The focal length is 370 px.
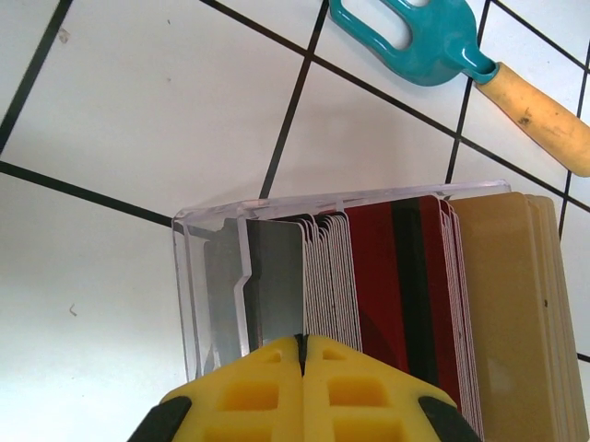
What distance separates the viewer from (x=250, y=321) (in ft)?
0.372

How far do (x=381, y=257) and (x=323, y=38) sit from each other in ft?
0.415

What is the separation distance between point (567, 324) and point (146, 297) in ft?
0.504

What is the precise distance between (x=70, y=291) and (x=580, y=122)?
28.4 centimetres

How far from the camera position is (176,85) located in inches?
6.11

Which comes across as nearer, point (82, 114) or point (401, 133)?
point (82, 114)

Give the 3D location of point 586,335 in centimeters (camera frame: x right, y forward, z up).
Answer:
(19.8, 24.4, -7.5)

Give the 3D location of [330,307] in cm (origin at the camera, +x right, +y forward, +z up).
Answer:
(1.0, 10.4, -2.3)

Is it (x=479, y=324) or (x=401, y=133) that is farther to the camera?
(x=401, y=133)

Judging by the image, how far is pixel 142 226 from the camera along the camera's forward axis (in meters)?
0.147

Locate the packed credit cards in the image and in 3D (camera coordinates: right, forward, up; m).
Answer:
[387, 276], at (0.029, 0.112, -0.016)

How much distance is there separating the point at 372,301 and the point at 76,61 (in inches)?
5.66

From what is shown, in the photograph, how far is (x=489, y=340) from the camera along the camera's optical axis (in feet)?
0.394

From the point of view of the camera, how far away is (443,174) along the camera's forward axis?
0.206 meters

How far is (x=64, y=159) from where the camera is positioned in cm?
13.8

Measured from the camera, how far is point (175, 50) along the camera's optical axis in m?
0.156

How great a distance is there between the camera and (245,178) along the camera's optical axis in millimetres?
164

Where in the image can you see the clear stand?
(198, 276)

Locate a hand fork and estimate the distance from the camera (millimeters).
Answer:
[433, 46], 200 millimeters

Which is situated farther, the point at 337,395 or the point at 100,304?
the point at 100,304
